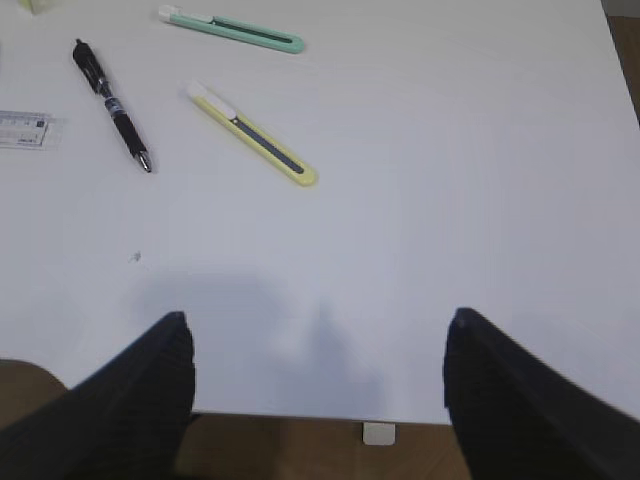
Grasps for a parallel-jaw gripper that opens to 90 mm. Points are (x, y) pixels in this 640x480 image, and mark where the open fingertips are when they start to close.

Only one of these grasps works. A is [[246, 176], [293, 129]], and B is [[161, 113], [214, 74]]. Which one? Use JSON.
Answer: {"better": "A", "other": "off_balance"}

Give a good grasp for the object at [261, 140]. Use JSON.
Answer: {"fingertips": [[232, 151], [266, 121]]}

